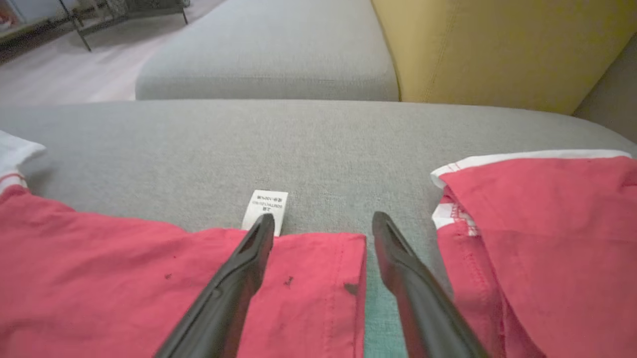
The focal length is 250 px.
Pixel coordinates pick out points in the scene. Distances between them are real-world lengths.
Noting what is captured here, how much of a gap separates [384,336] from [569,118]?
1.321 feet

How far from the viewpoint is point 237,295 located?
0.234ft

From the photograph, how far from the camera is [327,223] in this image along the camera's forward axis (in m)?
0.180

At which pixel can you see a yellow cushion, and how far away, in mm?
(498, 44), 357 mm

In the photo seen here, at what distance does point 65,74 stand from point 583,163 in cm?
205.7

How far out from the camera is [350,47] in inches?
20.42

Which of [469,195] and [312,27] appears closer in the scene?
[469,195]

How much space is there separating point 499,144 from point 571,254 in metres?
0.160

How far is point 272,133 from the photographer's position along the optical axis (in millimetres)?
262

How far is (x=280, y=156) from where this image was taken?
23.3cm

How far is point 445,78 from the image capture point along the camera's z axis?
1.353 feet

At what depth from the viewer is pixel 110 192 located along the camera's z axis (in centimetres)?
20.5

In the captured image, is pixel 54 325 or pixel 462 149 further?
pixel 462 149

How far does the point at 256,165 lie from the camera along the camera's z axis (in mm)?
225

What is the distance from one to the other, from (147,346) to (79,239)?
0.093 m

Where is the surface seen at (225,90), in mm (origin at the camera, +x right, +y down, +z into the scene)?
(-185, -175, 487)

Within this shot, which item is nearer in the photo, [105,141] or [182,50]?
[105,141]

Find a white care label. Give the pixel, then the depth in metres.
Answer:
(265, 206), 0.182 metres

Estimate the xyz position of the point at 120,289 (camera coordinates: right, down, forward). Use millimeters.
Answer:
(-117, 66, 142)
